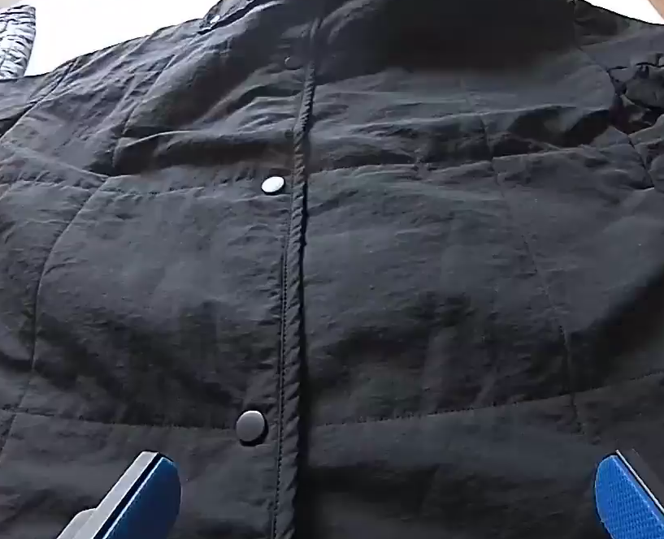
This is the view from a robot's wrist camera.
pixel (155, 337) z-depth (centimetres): 22.0
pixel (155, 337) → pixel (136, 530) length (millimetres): 143
